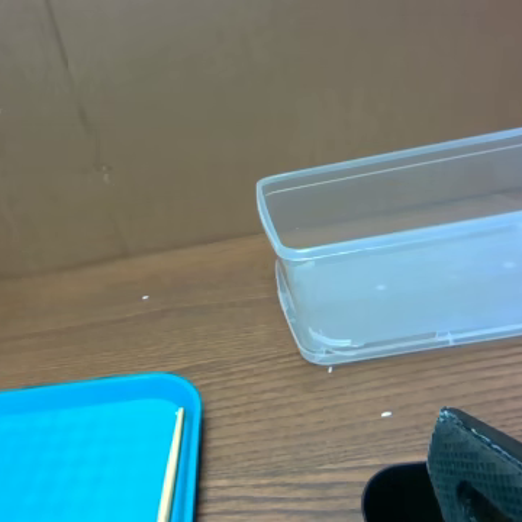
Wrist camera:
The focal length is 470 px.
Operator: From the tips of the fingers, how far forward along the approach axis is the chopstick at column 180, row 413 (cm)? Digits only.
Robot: 19.6
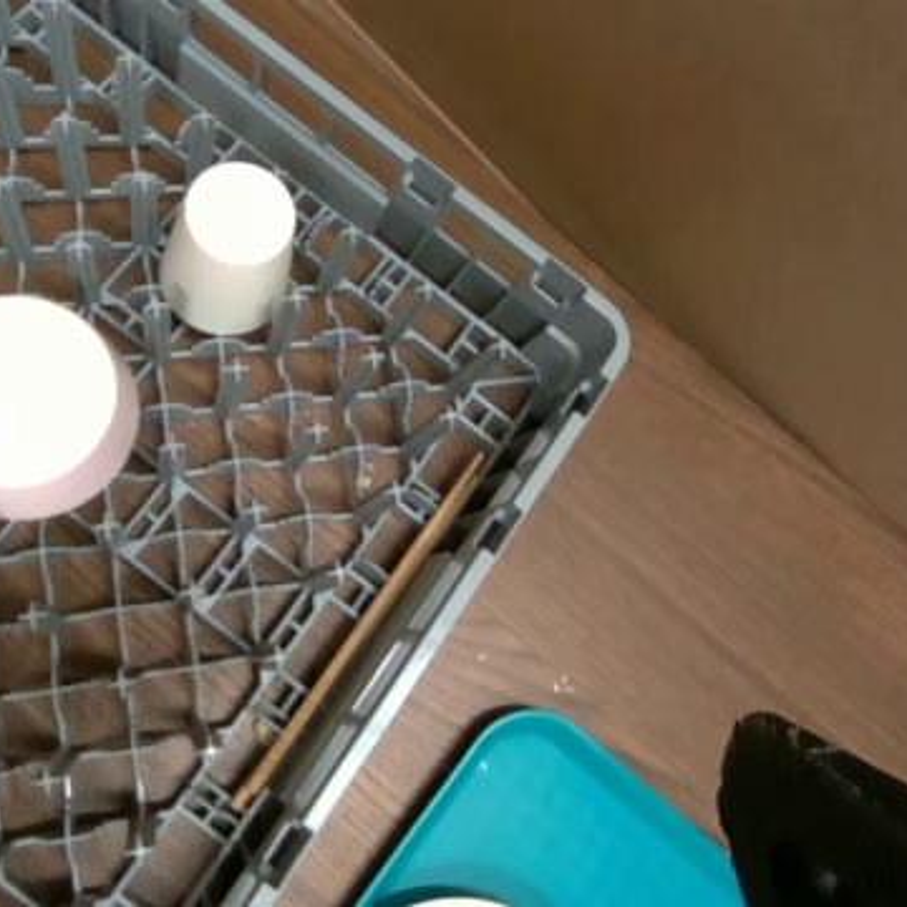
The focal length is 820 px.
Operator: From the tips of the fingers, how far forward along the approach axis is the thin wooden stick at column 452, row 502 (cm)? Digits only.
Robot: 37.3
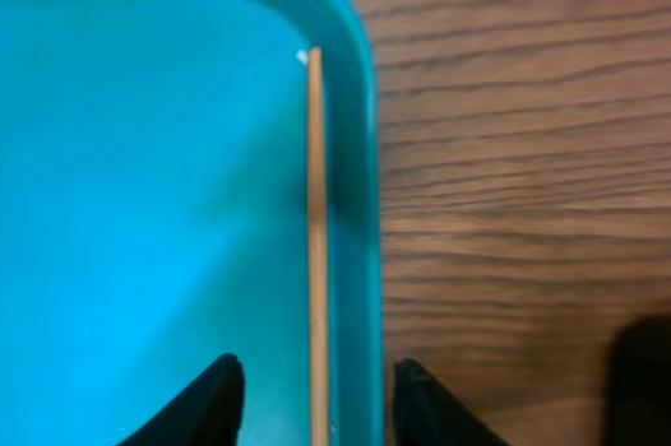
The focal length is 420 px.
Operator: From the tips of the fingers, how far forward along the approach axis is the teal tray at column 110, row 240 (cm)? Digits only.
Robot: 5.8
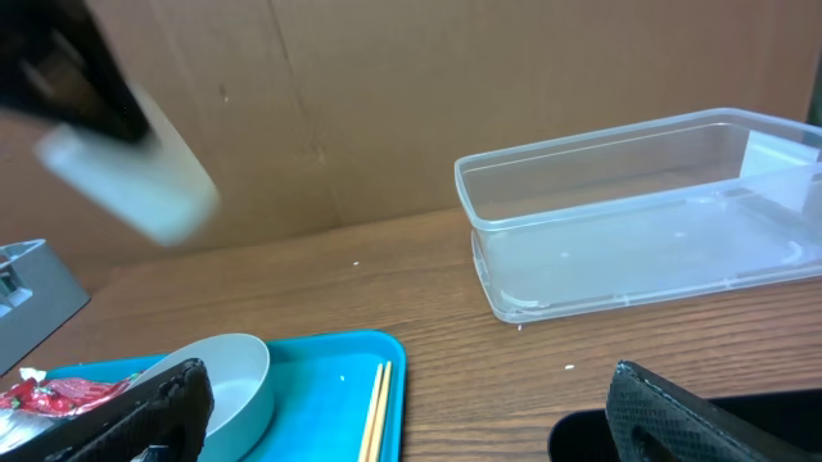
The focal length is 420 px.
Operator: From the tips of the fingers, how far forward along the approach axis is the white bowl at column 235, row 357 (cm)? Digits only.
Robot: 21.2
